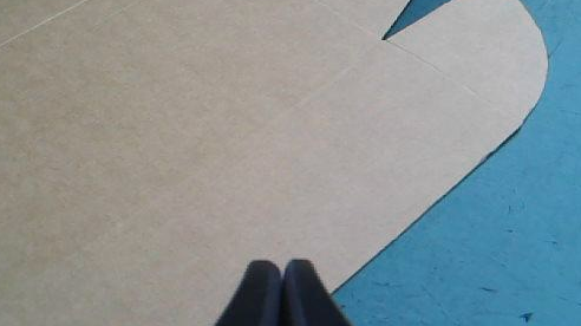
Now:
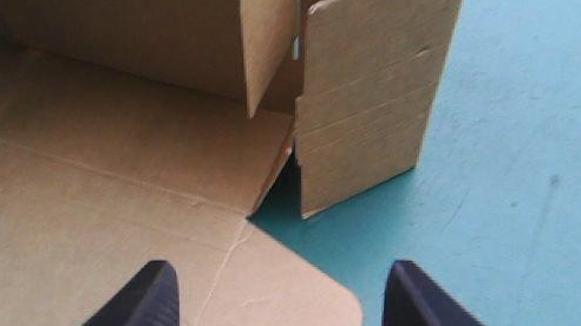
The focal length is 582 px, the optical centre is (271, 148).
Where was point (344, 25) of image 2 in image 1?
out of view
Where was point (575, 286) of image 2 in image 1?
out of view
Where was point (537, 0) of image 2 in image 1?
out of view
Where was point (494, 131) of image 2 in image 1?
out of view
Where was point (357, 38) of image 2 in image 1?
out of view
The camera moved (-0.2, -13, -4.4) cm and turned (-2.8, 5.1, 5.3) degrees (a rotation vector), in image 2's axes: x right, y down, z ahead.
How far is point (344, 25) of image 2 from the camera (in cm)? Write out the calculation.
In image 1: out of view, so can't triangulate
Depth by eye ≈ 28.3 cm
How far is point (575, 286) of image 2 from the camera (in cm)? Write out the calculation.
In image 1: out of view, so can't triangulate
Depth by eye ≈ 38.0 cm
